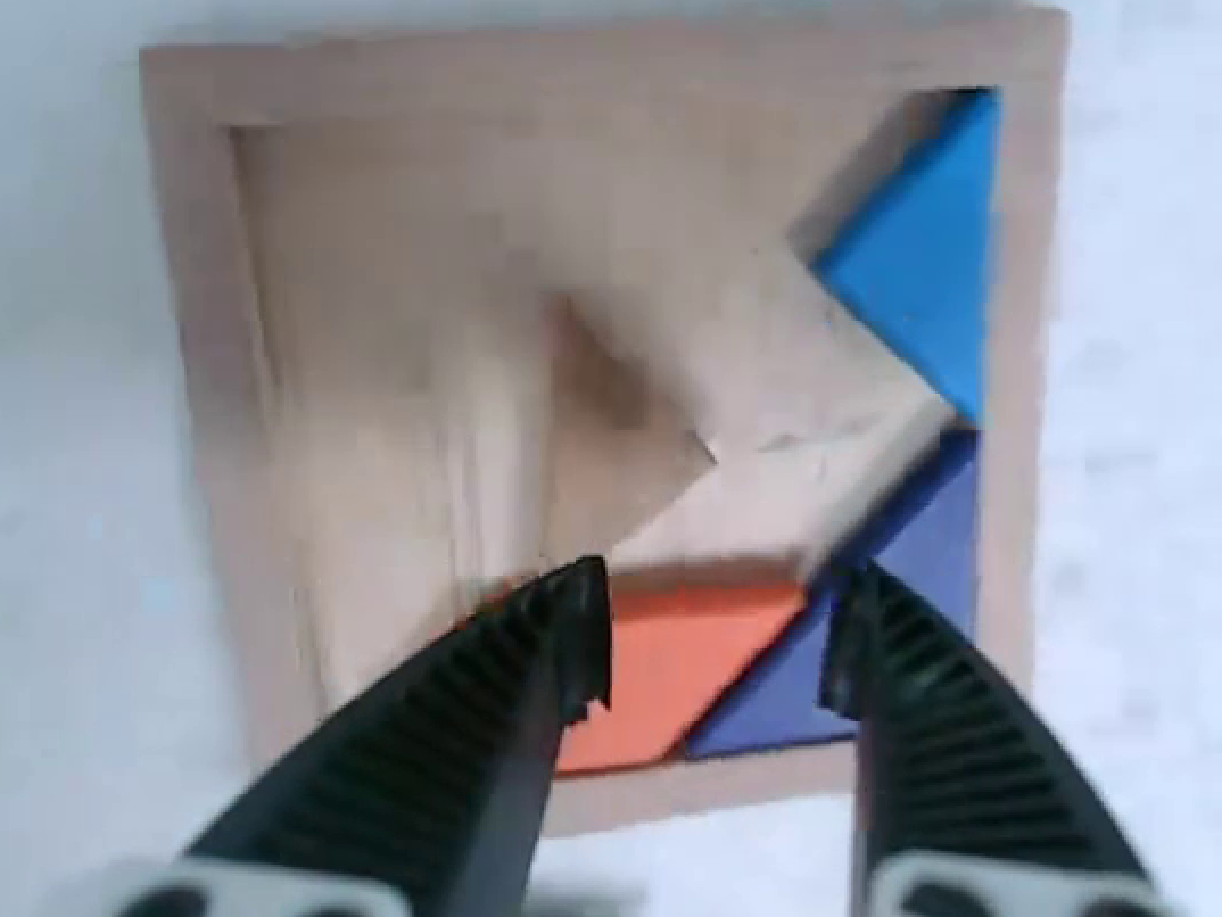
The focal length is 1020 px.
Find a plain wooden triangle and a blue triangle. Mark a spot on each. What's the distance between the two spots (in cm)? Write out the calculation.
Plain wooden triangle: pixel (626, 453), depth ≈ 15.0 cm
Blue triangle: pixel (904, 265), depth ≈ 14.0 cm
Gap in the image plane ≈ 4.6 cm
Depth gap = 15.0 − 14.0 = 1.0 cm
Total distance = √(gap in the image plane² + depth gap²) = √(4.6² + 1.0²) = 4.7 cm
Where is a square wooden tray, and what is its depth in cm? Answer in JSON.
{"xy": [372, 201], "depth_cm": 13.5}
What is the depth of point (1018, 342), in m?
0.148
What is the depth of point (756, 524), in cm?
15.6
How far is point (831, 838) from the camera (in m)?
0.176
